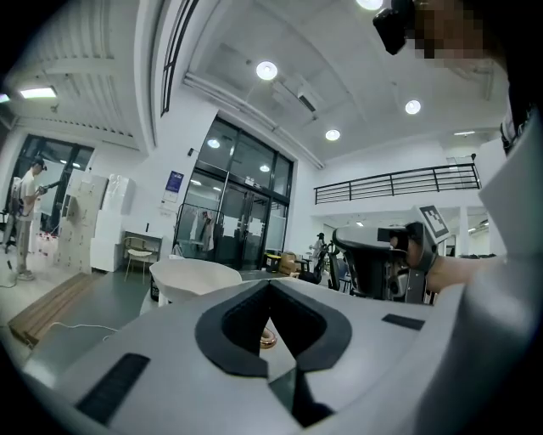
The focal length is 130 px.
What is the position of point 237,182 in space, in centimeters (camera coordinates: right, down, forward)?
(-87.8, -100.6, 346.0)

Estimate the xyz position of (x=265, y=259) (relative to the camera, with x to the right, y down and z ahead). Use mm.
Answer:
(-110, 1337, 4019)

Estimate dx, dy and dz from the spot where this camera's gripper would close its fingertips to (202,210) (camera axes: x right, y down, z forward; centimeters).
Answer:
(-145.1, -22.6, 250.6)

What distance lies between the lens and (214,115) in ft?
9.301

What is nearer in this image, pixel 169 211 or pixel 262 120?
pixel 169 211

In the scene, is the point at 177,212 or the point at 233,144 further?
the point at 233,144

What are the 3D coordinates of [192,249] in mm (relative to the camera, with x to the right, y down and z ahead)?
(-1777, 727, 2690)

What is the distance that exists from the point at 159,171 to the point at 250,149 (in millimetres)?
2818

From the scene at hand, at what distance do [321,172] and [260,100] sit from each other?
12.485ft

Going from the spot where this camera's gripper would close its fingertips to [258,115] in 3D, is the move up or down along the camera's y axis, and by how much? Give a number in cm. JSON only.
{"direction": "up", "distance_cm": 322.8}

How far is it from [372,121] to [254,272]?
21.008 ft

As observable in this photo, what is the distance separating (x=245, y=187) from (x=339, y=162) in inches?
160.86

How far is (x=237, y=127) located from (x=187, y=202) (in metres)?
2.893

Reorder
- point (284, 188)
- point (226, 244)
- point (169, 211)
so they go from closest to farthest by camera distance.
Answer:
point (169, 211) → point (226, 244) → point (284, 188)

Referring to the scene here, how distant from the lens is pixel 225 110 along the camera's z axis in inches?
119.11

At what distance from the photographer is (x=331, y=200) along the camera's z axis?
465.5 cm

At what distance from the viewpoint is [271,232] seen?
424.5 centimetres

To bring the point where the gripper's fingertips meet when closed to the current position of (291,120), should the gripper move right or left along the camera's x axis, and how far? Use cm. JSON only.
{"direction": "right", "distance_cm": 82.1}

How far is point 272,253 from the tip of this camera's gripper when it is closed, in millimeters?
4315

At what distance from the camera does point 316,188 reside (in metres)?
5.261

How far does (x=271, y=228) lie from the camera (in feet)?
14.042

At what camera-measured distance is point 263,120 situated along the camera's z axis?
351.2cm

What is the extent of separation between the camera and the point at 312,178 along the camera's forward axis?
5318 mm

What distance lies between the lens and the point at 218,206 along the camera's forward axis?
10.365 ft

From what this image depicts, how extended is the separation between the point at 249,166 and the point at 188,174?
75.77 inches

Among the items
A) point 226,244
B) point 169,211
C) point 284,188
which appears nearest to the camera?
point 169,211
